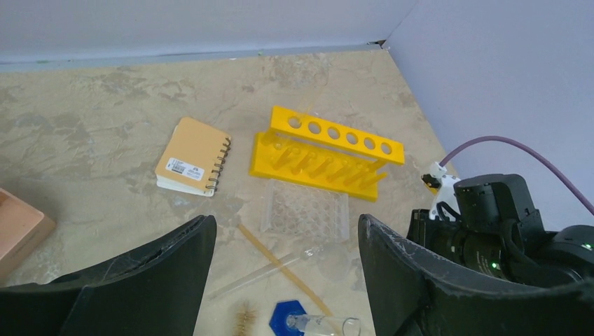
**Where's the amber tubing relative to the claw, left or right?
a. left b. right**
a

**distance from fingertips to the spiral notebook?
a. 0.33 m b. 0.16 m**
a

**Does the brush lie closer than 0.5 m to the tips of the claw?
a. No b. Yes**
b

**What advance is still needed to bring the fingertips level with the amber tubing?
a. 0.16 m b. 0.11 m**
b

